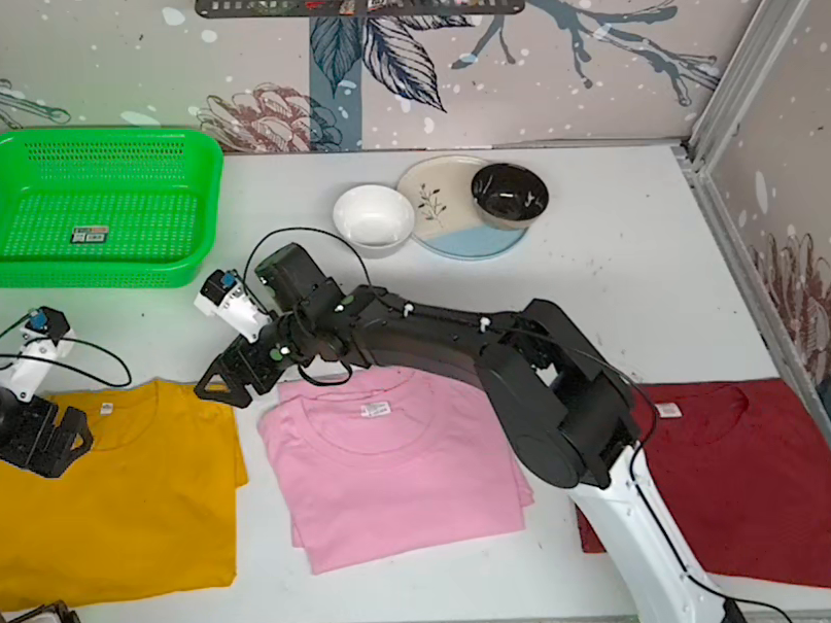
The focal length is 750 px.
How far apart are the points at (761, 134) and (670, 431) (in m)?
0.53
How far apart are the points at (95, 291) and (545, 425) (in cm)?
67.7
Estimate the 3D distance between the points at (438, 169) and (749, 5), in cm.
50.5
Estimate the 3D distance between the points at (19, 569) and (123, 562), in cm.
11.2
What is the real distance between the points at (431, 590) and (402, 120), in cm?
70.9
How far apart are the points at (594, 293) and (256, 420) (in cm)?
51.7
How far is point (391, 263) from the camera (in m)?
1.08
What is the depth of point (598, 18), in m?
1.13
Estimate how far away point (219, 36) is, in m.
1.13
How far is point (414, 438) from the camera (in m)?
0.91
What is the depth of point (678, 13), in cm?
111.4
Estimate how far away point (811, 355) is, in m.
1.02
